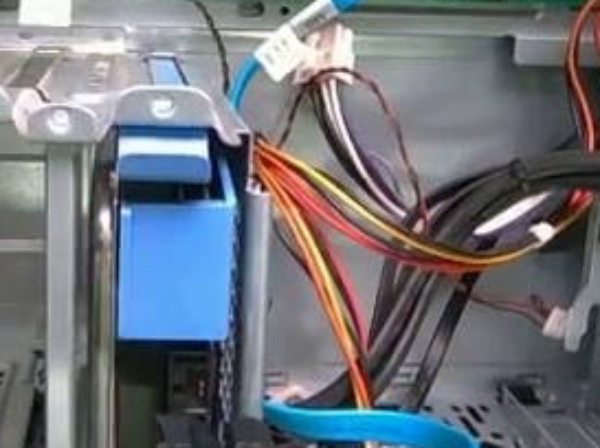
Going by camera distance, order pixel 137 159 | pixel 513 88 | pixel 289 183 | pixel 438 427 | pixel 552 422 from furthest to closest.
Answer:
pixel 552 422 > pixel 513 88 > pixel 289 183 > pixel 438 427 > pixel 137 159

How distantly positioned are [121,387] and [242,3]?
16.7 centimetres

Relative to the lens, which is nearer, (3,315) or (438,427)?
(438,427)

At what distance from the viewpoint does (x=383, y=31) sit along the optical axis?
1.016 ft

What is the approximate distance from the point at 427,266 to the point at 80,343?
0.12 m

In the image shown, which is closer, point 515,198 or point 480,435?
point 515,198

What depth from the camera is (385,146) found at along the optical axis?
1.063 ft

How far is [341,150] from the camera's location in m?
0.29

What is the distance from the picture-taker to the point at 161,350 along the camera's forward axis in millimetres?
170

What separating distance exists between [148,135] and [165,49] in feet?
0.50

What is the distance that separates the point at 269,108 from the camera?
1.021ft

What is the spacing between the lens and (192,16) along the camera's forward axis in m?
0.29

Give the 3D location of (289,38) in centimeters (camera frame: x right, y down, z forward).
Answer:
(-0.3, -5.2, 24.3)

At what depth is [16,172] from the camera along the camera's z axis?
0.994 feet

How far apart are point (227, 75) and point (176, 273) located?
14.4 centimetres

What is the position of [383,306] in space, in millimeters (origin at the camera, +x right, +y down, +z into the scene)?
(25, 25, 282)

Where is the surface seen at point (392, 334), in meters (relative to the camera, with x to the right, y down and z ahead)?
(0.027, 0.033, 0.276)

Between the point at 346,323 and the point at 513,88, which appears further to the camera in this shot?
the point at 513,88

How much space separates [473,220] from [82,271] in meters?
0.15

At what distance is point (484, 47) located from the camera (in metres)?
0.32

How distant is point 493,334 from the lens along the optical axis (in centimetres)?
36.0

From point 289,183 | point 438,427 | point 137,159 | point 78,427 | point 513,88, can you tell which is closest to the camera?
point 137,159

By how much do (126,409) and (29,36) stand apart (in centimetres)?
16.2
